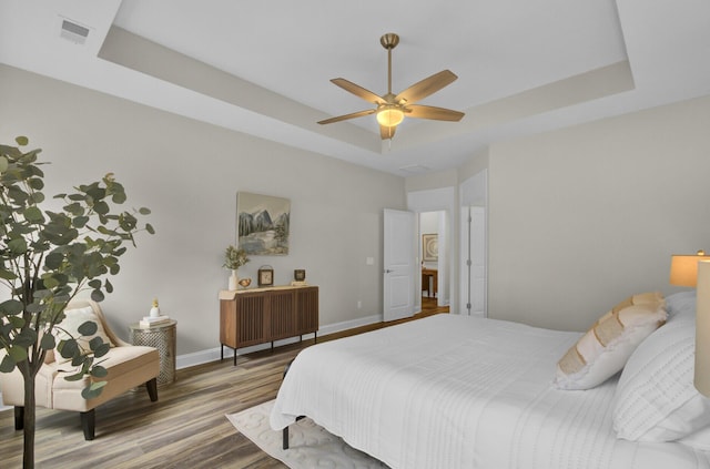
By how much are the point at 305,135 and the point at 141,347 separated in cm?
284

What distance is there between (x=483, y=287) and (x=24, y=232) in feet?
17.2

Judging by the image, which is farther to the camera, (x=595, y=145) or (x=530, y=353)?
(x=595, y=145)

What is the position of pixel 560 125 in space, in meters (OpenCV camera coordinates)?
(2.29, -1.21, 4.10)

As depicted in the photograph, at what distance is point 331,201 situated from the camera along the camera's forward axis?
5418 mm

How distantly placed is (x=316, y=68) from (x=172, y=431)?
3.19 m

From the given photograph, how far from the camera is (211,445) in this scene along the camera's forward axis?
2.37 m

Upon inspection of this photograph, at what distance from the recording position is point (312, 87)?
383 centimetres

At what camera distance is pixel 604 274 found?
12.7ft

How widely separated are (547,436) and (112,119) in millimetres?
4093

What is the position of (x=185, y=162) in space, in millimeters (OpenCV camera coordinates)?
(-1811, -772, 3938)

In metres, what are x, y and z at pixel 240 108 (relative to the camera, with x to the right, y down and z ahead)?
(-1.15, -1.27, 3.69)

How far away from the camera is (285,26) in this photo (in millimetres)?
2826

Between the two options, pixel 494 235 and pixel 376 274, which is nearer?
pixel 494 235

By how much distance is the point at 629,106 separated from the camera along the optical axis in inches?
142

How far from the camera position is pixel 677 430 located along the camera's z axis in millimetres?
1216

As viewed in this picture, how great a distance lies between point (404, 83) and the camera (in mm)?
3693

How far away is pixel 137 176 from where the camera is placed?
11.8 feet

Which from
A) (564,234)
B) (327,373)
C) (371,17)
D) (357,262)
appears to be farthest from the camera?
(357,262)

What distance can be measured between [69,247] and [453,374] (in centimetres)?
169

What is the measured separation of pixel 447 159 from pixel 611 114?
2.11 meters

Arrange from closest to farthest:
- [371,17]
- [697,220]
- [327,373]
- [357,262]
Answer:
[327,373]
[371,17]
[697,220]
[357,262]

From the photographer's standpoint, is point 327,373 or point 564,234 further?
point 564,234
